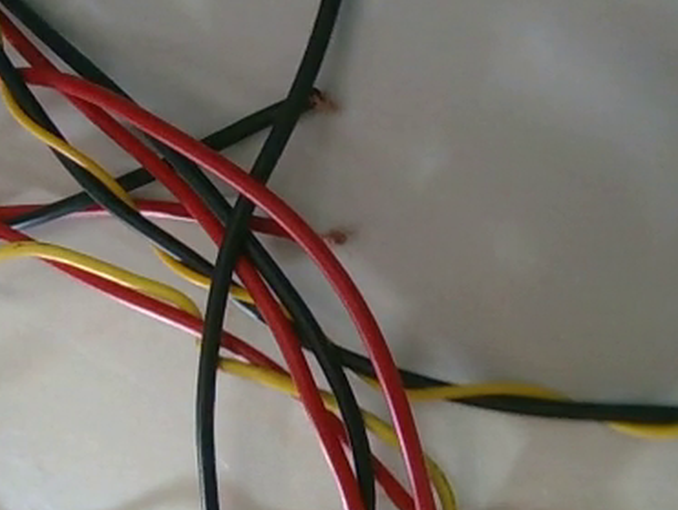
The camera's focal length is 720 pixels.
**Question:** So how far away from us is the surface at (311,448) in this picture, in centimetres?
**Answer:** It's 13.6 cm away.

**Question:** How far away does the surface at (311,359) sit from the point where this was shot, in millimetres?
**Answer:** Maybe 131 mm.

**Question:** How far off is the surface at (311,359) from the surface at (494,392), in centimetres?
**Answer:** 3.4 cm

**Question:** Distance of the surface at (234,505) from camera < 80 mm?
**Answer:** no

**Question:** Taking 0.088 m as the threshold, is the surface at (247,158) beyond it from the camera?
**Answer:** yes

